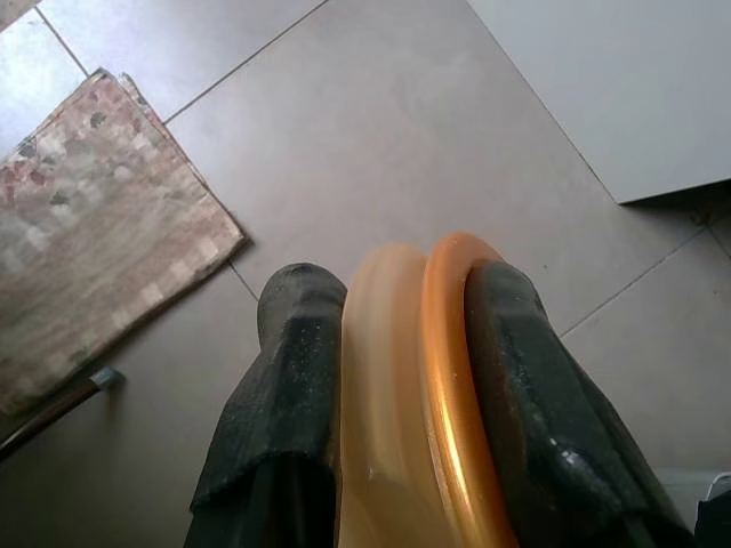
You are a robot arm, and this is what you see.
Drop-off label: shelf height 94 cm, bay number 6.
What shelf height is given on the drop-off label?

The label gives a shelf height of 94 cm.

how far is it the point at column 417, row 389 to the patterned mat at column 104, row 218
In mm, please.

691mm.

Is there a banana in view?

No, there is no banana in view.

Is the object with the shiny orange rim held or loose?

Held between the gripper fingers

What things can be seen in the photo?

Dark gripper fingers, an orange-rimmed object, a patterned mat, a tiled floor, a white panel and part of a metal leg

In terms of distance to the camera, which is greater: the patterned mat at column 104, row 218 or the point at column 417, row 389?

The patterned mat.

